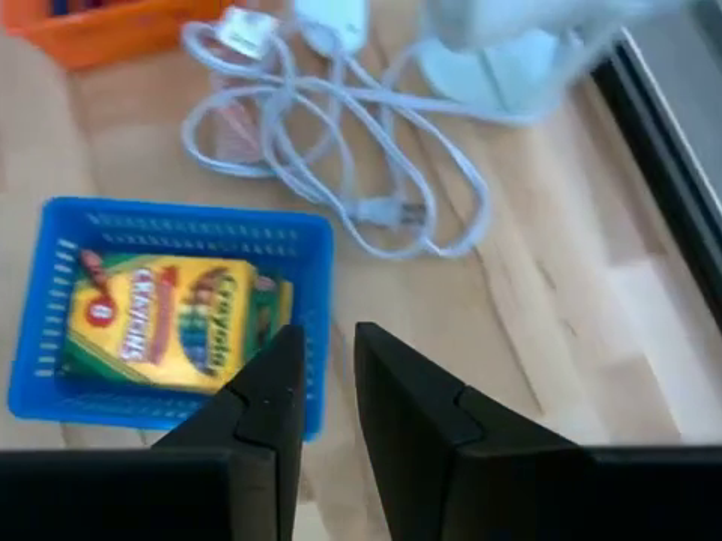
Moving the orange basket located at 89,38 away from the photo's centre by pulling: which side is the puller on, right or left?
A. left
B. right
A
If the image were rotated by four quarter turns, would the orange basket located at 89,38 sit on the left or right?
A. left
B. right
A
